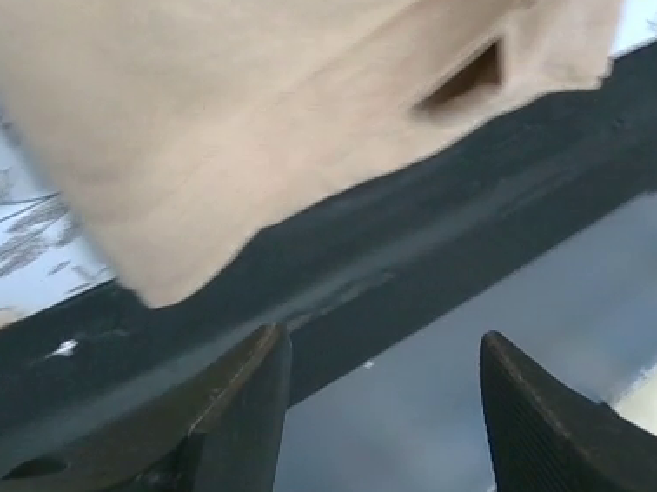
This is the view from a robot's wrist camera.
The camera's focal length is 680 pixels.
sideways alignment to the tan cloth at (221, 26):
Left 1.5 inches
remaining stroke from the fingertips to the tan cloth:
2.6 inches
